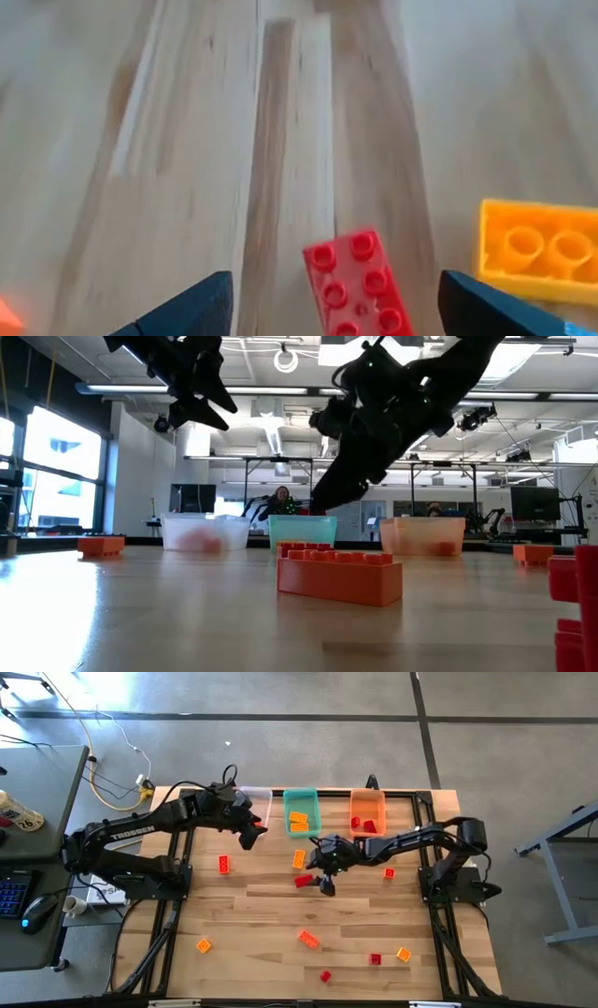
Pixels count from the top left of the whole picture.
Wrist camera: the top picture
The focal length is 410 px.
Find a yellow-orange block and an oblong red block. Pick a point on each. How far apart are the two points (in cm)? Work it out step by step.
Yellow-orange block: pixel (572, 253), depth ≈ 15.0 cm
Oblong red block: pixel (367, 318), depth ≈ 15.2 cm
Gap in the image plane ≈ 8.0 cm
Depth gap = 15.2 - 15.0 = 0.2 cm
Total distance = √(gap in the image plane² + depth gap²) = √(8.0² + 0.2²) = 8.0 cm
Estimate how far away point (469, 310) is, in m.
0.089
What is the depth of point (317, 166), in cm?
21.4
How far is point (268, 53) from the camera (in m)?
0.261
